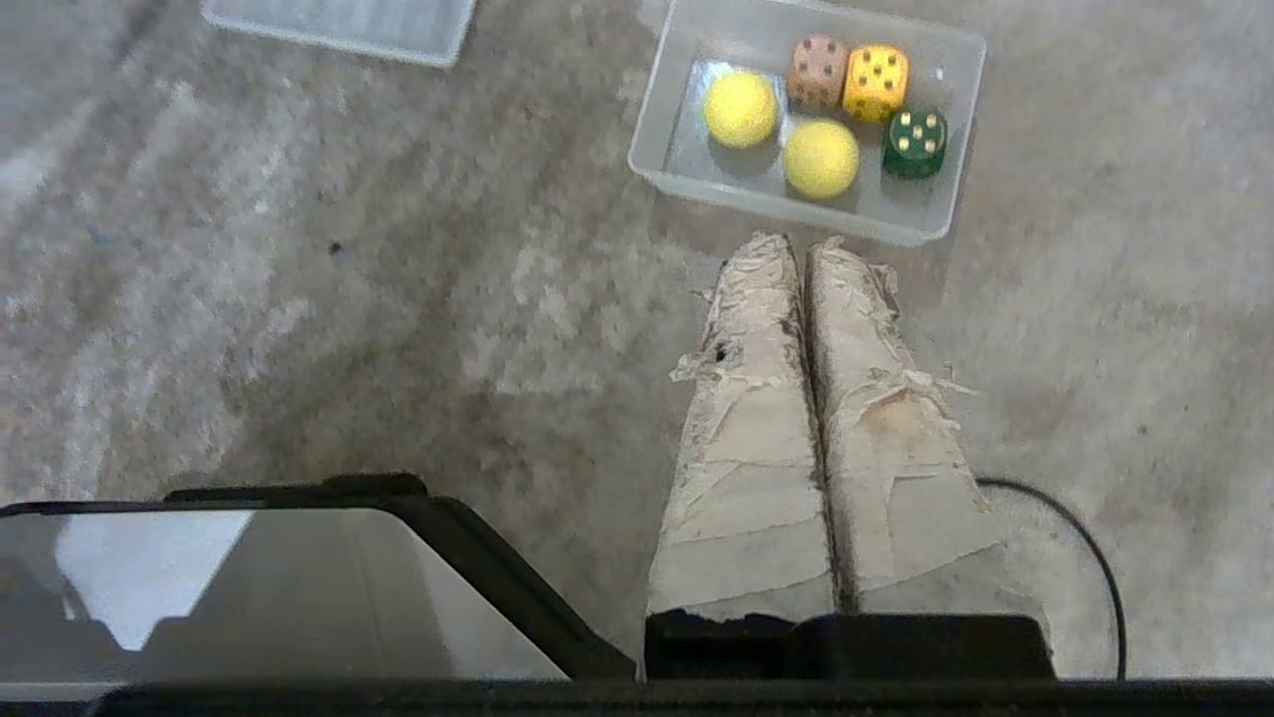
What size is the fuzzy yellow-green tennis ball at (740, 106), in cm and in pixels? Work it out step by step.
Actual size ~ 6.4 cm
Endpoints: (740, 70), (740, 147)
Apparent size = 147 - 70 = 77 px
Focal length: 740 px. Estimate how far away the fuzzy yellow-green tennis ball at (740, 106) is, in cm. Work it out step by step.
Depth = focal length * actual size / apparent size = 740 * 6.4 / 77 = 61.5 cm
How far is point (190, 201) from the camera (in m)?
0.707
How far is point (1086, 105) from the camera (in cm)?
66.2
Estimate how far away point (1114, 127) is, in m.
0.657
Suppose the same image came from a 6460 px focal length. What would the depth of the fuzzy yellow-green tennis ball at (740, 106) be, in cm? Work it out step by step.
Depth = focal length * actual size / apparent size = 6460 * 6.4 / 77 = 536.9 cm
